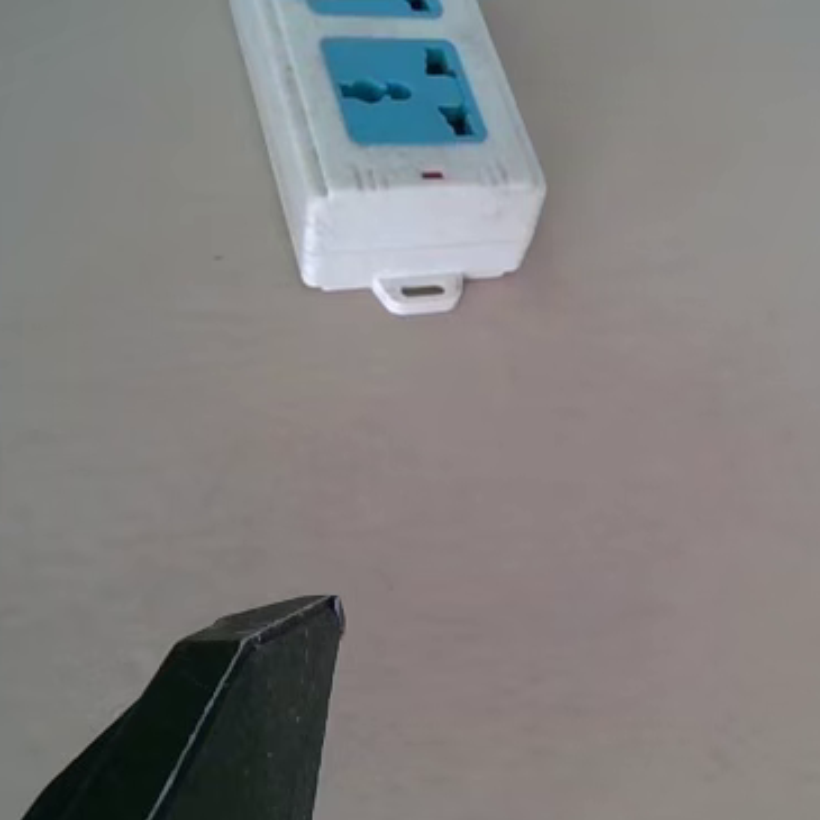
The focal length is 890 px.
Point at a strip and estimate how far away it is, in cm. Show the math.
Pixel: (387, 124)
Edge pixels: (277, 171), (518, 107)
Size in pixels = √((518 - 277)² + (171 - 107)²) = 249 px
Real size ≈ 6.4 cm
Depth = focal length × real size / size in pixels = 890 × 6.4 / 249 = 22.9 cm
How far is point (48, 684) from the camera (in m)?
0.181
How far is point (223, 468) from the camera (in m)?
0.210
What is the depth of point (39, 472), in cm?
19.7
